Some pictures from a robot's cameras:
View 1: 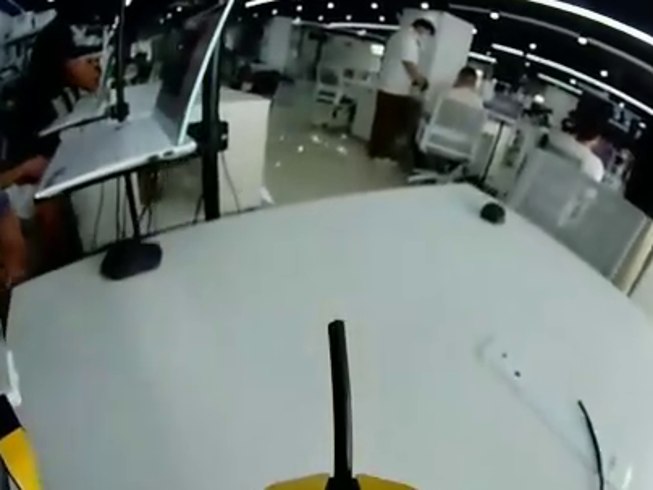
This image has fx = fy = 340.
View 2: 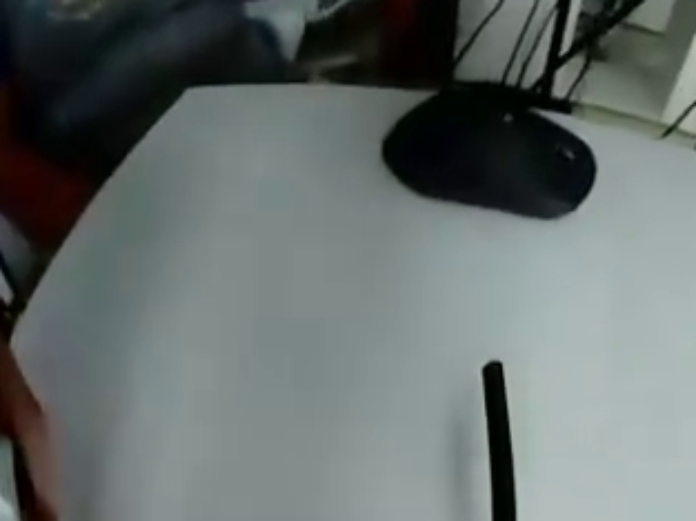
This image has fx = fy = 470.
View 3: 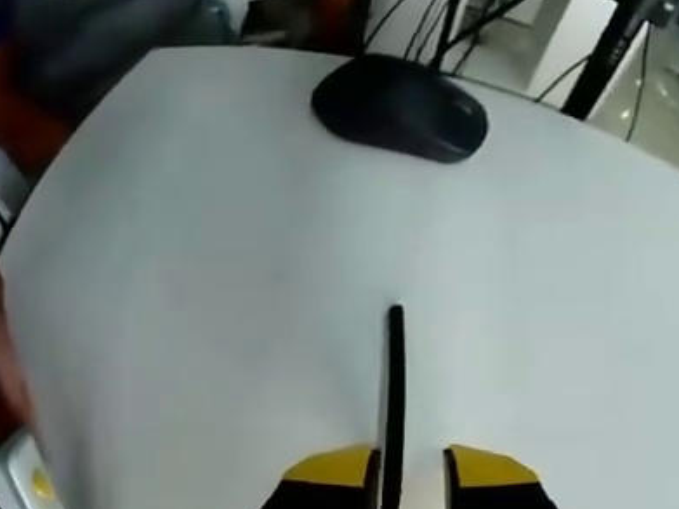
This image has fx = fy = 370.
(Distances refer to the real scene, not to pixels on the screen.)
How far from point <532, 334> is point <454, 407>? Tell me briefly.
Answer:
The distance is about 52mm.
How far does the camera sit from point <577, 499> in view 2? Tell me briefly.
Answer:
It's about 125mm away.
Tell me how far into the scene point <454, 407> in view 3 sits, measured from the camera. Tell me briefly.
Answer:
Estimated at 133mm.
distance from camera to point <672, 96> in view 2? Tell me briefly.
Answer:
1358mm.
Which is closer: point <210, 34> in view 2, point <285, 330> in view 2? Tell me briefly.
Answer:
Point <285, 330> in view 2 is nearer the lens.
